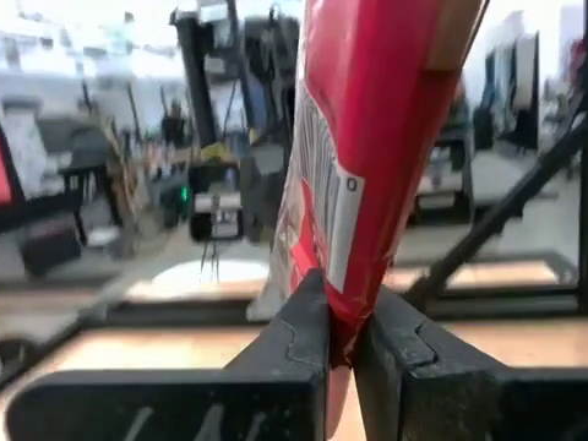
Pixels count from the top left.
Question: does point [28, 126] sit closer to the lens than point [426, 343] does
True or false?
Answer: False

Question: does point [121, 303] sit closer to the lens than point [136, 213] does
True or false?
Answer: True

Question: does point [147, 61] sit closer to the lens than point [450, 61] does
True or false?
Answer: False

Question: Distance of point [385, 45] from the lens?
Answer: ~5.2 centimetres

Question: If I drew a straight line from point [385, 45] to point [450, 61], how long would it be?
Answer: ~0.9 centimetres

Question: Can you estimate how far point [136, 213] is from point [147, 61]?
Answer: ~177.5 centimetres

